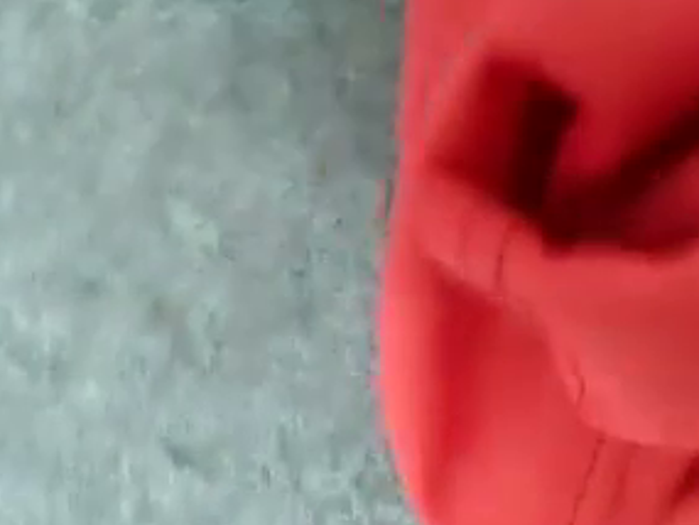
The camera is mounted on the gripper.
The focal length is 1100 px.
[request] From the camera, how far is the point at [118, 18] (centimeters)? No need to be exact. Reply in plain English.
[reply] The depth is 21 cm.
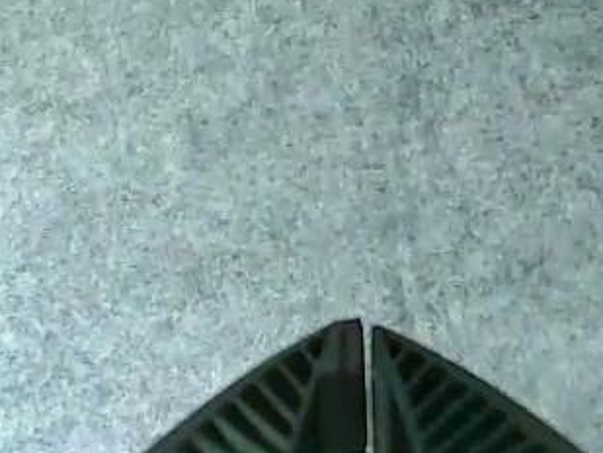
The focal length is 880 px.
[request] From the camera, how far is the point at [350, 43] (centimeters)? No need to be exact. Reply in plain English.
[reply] The depth is 27 cm.
